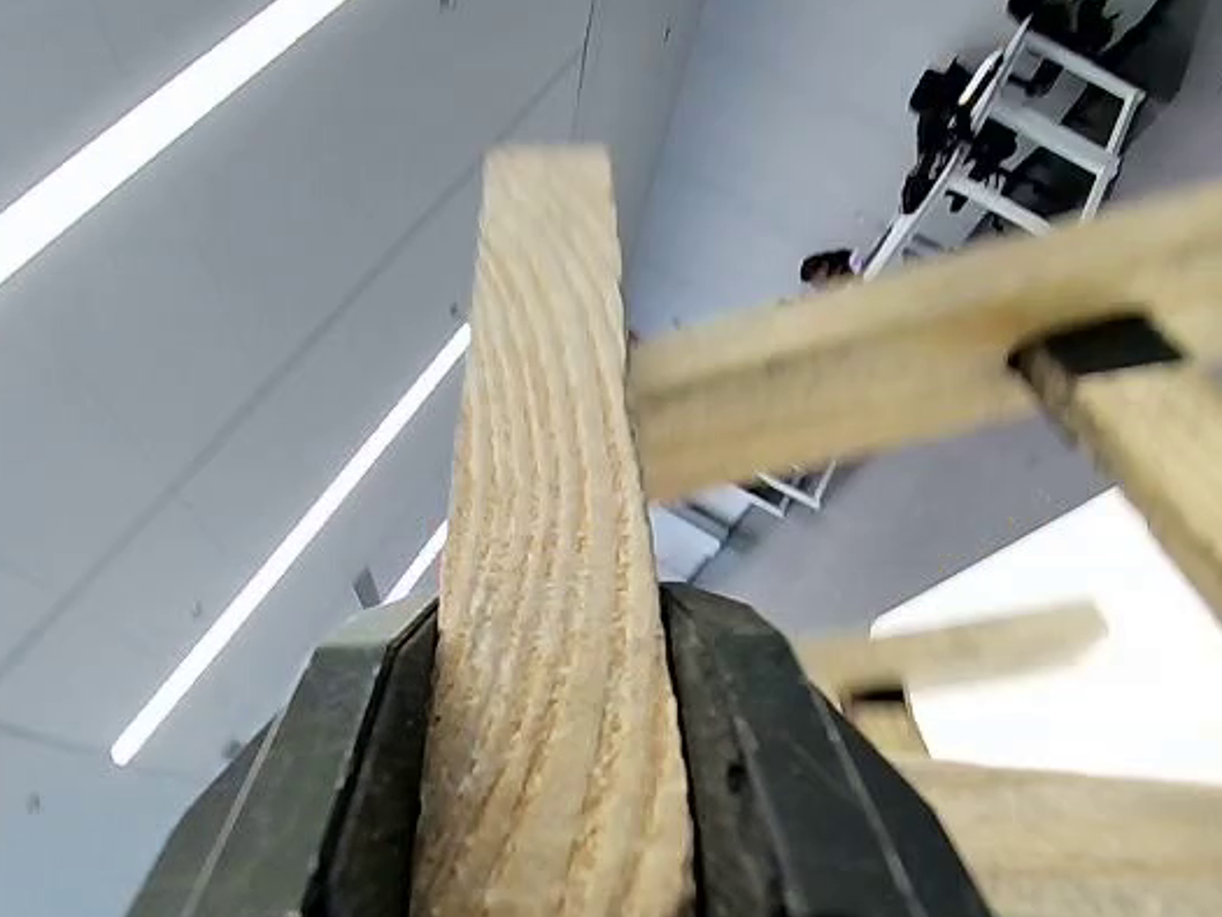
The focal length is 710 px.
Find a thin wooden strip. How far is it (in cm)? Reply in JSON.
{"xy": [894, 359], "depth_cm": 13.8}
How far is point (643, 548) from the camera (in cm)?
9.6
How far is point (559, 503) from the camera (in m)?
0.104
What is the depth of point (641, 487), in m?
0.105
